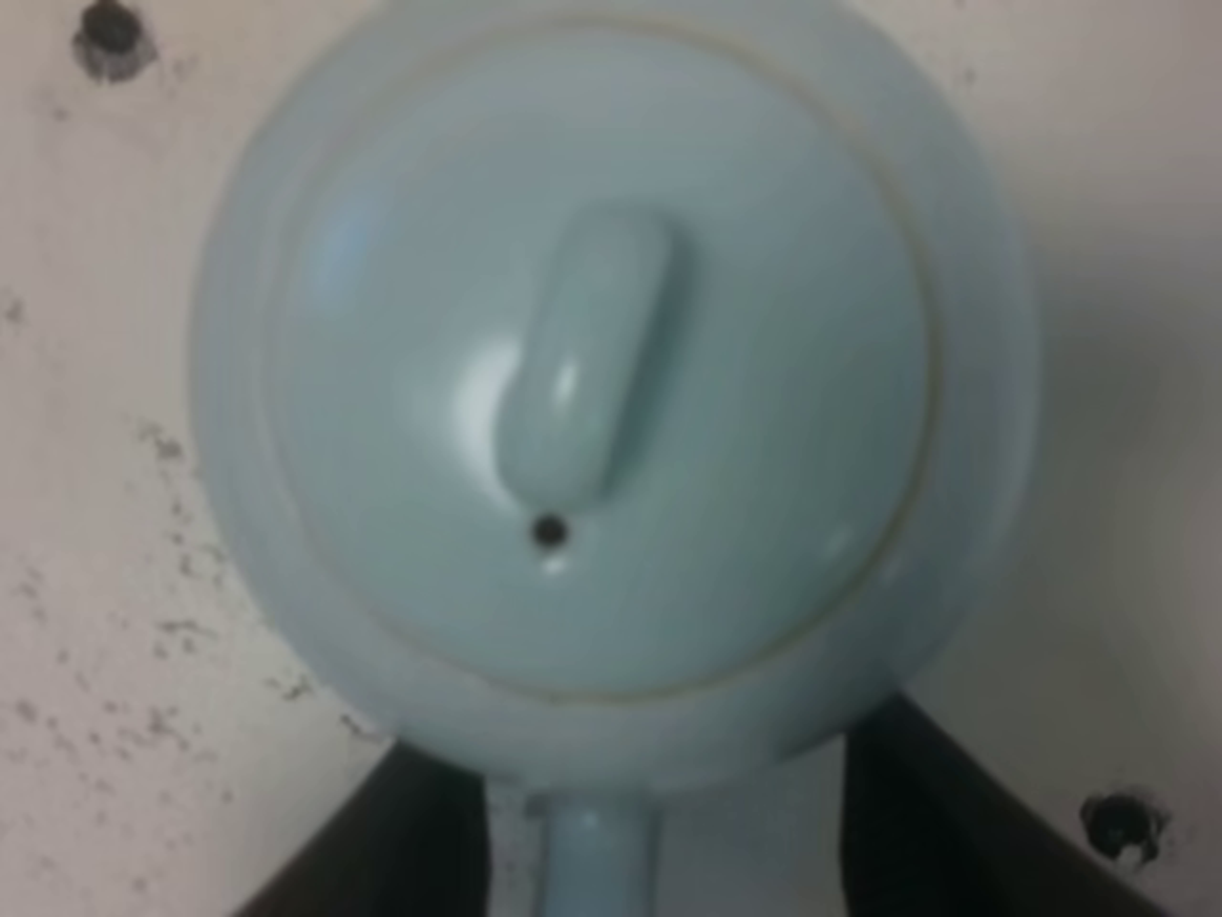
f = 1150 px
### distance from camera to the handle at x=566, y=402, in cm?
About 7.2 centimetres.

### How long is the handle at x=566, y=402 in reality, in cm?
About 2.0 centimetres.

